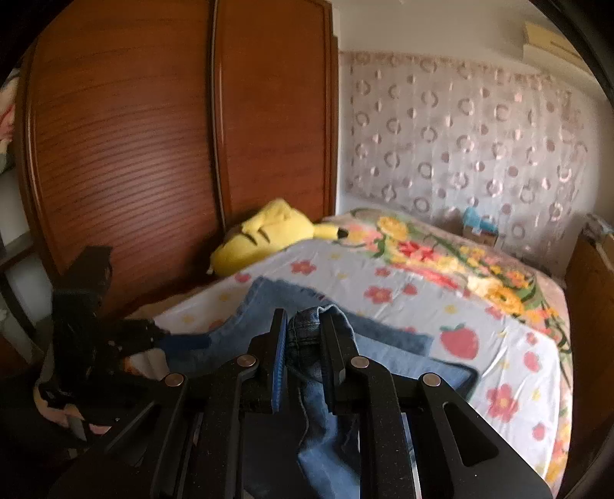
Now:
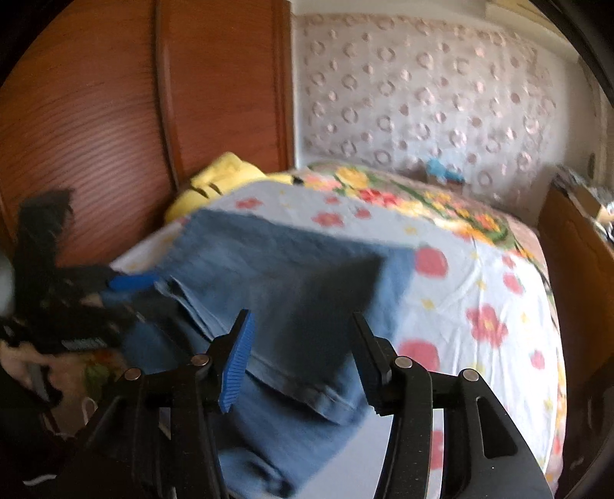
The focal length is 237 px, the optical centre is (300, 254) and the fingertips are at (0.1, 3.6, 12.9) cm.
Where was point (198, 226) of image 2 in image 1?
[261, 297]
